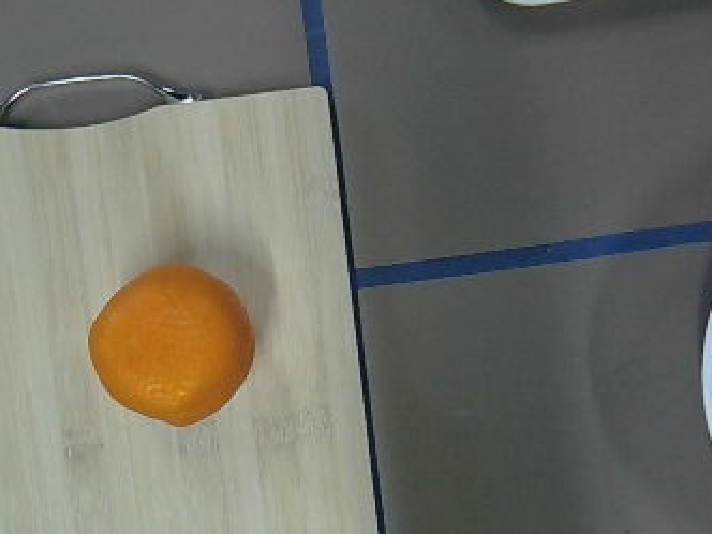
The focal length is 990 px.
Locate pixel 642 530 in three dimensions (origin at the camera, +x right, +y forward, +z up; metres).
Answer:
(0.146, 0.513, -0.135)

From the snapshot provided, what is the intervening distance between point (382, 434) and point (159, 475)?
0.376 ft

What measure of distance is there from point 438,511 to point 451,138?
0.188 meters

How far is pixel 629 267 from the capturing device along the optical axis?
503 mm

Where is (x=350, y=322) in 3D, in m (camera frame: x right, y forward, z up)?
(-0.003, 0.490, -0.028)

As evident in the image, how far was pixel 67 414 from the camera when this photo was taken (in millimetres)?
485

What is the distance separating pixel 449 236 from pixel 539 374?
0.083 metres

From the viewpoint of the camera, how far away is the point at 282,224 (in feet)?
1.590

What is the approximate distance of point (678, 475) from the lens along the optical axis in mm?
513

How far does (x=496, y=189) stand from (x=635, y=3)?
0.109 meters

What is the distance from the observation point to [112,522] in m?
0.490

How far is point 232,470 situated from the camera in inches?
19.32

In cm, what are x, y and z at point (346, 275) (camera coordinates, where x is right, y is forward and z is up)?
(-0.5, 48.8, -0.4)

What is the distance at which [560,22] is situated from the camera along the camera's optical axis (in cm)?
49.2

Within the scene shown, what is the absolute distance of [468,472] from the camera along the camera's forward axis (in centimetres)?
50.6

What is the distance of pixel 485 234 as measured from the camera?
0.498 m

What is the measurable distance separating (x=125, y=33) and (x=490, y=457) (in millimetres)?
278

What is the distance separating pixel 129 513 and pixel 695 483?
0.288 metres
